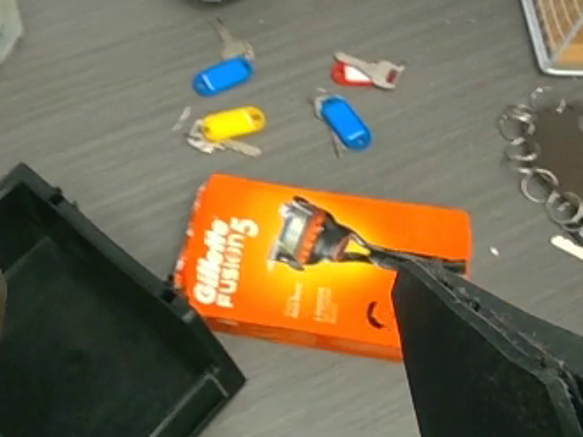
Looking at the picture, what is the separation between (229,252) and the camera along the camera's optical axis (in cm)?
44.2

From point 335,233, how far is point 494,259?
0.112 meters

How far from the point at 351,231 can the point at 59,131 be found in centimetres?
22.3

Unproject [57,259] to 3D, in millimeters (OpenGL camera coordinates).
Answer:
(-155, -27, -446)

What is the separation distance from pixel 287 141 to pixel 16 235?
202 millimetres

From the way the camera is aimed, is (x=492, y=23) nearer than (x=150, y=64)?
No

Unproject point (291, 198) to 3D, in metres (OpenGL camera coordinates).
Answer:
(-0.001, 0.014, -0.465)

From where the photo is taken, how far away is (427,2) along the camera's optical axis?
58.0 centimetres

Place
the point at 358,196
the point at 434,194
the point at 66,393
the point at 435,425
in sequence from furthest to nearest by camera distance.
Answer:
the point at 434,194
the point at 358,196
the point at 66,393
the point at 435,425

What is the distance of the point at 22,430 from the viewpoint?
1.303 ft

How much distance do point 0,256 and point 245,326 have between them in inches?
6.30

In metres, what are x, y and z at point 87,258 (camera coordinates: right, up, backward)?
(-0.125, -0.024, -0.414)

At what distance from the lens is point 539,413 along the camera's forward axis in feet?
0.311

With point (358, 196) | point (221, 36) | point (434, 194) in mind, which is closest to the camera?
point (358, 196)

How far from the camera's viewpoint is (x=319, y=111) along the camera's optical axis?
0.520 metres

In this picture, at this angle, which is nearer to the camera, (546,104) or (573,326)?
(573,326)

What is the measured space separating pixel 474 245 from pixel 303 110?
15.6 cm

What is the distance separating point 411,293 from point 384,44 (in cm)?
43.6

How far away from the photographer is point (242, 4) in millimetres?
561

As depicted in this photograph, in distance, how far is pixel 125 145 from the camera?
0.492m

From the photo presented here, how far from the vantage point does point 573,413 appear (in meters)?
0.087

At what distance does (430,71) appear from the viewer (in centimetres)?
54.9

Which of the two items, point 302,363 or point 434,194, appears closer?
point 302,363
